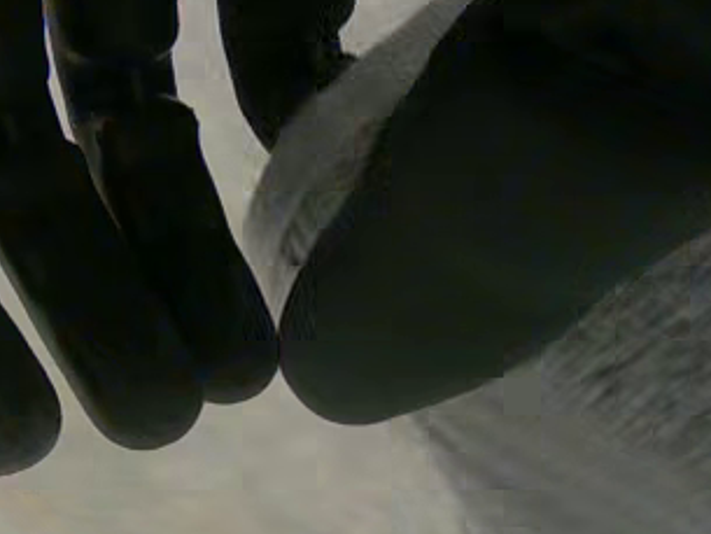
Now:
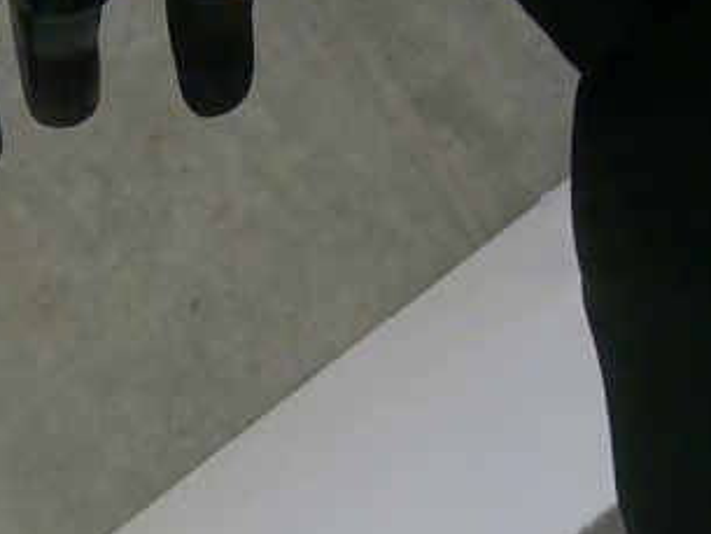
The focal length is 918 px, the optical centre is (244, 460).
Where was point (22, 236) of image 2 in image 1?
out of view
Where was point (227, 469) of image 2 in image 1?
out of view
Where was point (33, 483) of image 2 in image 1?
out of view
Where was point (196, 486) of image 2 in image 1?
out of view
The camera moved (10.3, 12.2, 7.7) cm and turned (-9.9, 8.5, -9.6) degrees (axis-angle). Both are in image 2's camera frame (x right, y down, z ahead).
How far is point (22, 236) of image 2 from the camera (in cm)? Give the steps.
Same point in image 1: out of view, so can't triangulate
Depth by eye ≈ 65.1 cm
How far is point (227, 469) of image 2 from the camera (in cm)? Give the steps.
Same point in image 1: out of view, so can't triangulate
Depth by eye ≈ 67.6 cm
